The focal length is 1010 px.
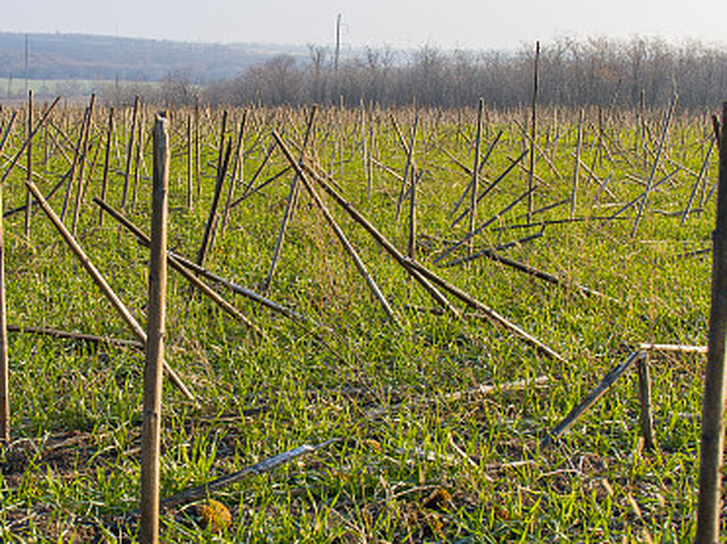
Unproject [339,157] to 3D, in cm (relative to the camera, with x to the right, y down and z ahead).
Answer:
(-36, -162, 1468)

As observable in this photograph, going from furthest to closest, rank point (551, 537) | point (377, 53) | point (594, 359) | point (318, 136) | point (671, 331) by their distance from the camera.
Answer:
1. point (377, 53)
2. point (318, 136)
3. point (671, 331)
4. point (594, 359)
5. point (551, 537)

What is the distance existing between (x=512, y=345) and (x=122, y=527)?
2.49 meters

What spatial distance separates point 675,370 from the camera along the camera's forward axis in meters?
4.53

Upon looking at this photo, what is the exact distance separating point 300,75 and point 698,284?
6157 cm

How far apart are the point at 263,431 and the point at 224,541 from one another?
3.07 feet

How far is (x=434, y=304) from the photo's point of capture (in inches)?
223

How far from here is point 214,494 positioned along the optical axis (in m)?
3.01

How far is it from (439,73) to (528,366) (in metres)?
58.7

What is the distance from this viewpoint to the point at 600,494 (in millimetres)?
3283

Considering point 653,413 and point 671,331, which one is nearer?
point 653,413

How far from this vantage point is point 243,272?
6.88 metres

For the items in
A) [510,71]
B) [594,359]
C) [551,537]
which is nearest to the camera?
[551,537]

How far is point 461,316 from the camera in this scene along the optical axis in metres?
5.15

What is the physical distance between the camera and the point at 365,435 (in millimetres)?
3632

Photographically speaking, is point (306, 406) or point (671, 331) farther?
point (671, 331)

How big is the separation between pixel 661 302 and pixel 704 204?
211 inches

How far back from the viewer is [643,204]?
852 cm

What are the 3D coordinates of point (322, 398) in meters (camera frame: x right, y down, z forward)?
(-0.17, 0.51, 4.05)

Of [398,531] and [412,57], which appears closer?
[398,531]

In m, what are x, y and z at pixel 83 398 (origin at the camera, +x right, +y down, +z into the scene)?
(-1.09, 0.49, 3.81)

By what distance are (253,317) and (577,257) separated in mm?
2910

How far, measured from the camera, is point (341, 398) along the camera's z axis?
4074 millimetres
